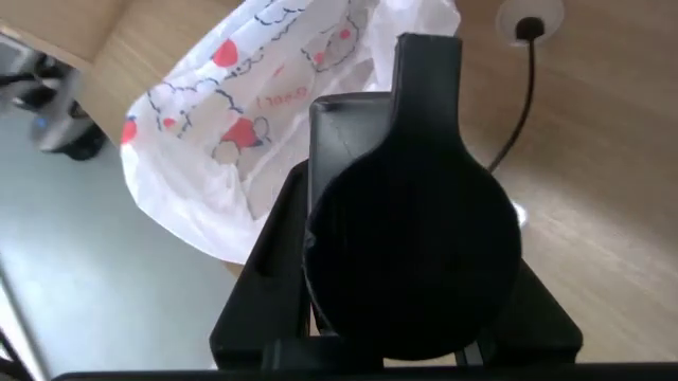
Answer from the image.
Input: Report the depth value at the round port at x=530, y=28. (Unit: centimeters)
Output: Roughly 32.4 centimeters
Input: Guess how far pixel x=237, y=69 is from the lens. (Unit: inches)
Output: Roughly 13.0 inches
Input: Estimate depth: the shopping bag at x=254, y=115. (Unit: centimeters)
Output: Roughly 40.2 centimeters
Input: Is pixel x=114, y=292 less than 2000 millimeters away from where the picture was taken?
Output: Yep
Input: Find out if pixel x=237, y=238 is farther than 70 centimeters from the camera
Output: Nope
